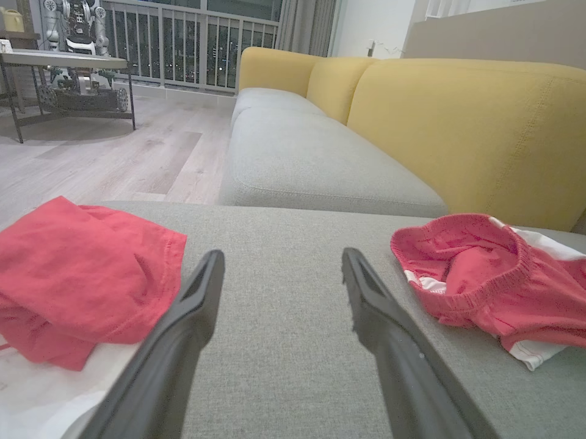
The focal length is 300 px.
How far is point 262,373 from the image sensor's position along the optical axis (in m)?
0.225

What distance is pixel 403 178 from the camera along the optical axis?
0.802 m

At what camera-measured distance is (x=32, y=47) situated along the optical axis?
6.519ft

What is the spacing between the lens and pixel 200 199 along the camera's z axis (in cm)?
124.6

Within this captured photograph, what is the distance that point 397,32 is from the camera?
168.0cm

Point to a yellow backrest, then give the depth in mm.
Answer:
(489, 128), 682 mm

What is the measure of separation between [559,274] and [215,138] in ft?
6.663

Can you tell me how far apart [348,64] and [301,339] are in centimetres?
171.8

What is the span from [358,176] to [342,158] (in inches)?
4.58

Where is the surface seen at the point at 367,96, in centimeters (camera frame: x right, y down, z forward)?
(33.0, -55.5, 134.2)

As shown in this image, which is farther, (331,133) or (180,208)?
(331,133)

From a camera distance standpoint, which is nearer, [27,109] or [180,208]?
[180,208]

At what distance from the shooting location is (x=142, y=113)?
7.851ft

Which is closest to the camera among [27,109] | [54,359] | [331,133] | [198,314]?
[198,314]

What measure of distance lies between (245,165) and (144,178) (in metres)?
0.828

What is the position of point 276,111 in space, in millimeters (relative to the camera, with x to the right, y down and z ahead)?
(-76, -492, 1352)

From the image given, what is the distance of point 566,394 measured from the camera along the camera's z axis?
0.249 meters

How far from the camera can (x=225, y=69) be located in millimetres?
3095
